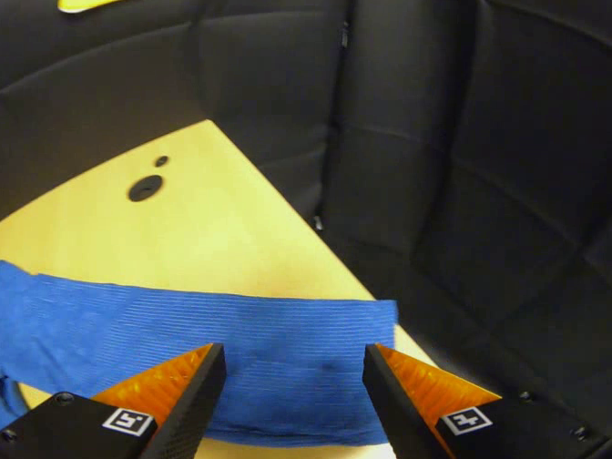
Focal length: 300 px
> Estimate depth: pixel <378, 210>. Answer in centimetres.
68.3cm.
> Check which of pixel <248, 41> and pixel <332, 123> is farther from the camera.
Pixel <332, 123>.
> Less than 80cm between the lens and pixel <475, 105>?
Yes.
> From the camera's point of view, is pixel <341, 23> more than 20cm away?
Yes.
